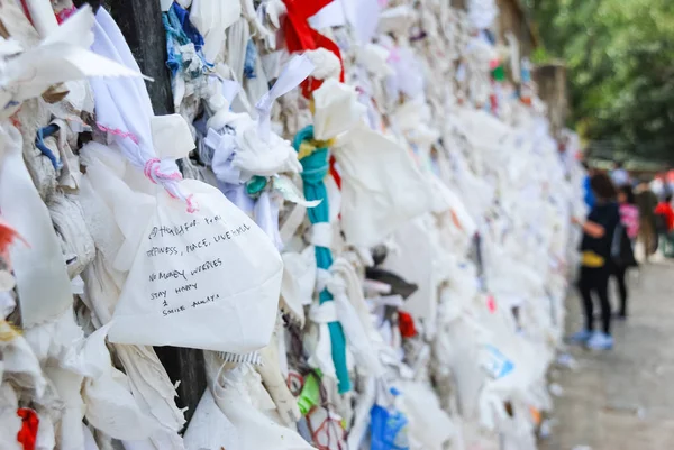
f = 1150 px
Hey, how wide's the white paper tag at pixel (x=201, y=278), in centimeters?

Somewhere near 13.4 centimeters.

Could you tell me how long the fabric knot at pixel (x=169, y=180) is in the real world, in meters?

It comes to about 0.056 meters.

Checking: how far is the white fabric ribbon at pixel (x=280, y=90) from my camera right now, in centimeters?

The white fabric ribbon at pixel (x=280, y=90) sits about 102.0 centimeters away.

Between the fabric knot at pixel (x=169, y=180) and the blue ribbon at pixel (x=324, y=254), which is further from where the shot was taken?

Probably the blue ribbon.

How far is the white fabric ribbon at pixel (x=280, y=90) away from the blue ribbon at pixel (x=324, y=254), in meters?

approx 0.252 meters

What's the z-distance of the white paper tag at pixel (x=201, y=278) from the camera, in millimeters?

909 millimeters.

